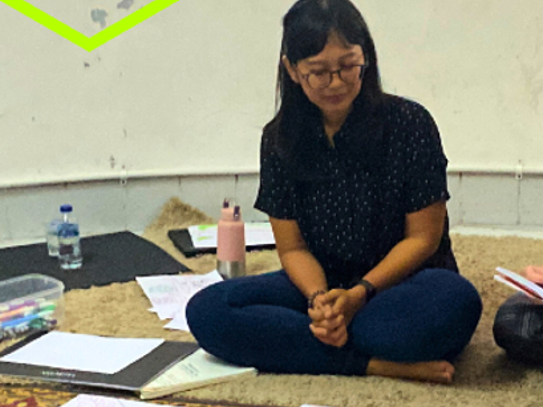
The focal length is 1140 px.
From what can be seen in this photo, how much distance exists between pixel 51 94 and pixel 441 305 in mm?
1897

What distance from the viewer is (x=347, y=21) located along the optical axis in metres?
2.27

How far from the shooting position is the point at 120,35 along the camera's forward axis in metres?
3.77

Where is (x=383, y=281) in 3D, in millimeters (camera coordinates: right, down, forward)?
(234, 164, 2388)

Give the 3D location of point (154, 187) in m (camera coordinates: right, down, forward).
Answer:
(-0.38, -0.05, 3.88)

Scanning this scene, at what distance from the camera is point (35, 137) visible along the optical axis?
3789 millimetres

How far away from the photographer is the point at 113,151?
152 inches

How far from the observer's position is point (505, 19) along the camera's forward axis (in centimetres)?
357

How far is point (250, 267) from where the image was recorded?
3296 millimetres

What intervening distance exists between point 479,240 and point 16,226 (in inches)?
58.3

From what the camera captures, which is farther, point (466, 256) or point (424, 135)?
point (466, 256)

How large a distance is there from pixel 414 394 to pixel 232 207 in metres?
1.09

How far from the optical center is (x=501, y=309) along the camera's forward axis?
2.40m

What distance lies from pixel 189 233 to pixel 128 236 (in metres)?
0.21

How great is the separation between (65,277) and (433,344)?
1.34m

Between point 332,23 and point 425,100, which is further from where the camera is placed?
point 425,100

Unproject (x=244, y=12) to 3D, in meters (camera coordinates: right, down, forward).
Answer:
(-0.08, -0.61, 3.75)

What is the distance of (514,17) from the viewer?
3.56m

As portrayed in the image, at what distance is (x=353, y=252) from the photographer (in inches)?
96.9

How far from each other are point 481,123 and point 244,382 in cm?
166

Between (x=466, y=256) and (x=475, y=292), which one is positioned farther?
(x=466, y=256)
